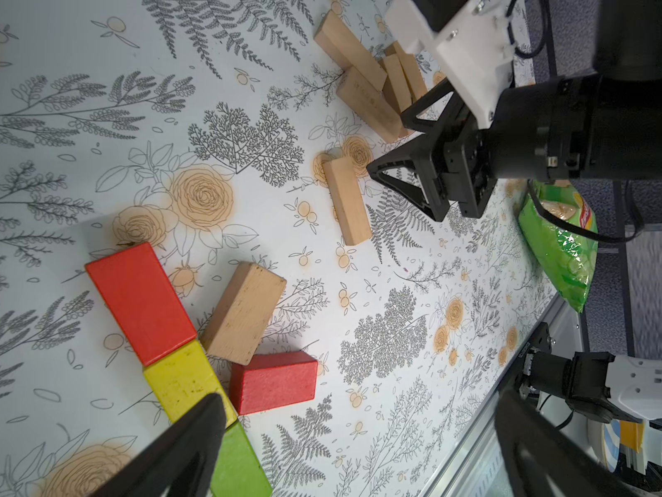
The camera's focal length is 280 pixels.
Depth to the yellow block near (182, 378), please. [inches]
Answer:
The camera is 6.4 in from the yellow block near (182, 378).
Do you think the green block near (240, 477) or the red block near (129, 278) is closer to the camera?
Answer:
The red block, by the look of it.
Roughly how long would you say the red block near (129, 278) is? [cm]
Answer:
It comes to about 5.8 cm.
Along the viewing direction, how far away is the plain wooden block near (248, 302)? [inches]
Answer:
Somewhere near 7.4 in.
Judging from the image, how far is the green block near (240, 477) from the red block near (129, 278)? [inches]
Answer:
roughly 5.4 in
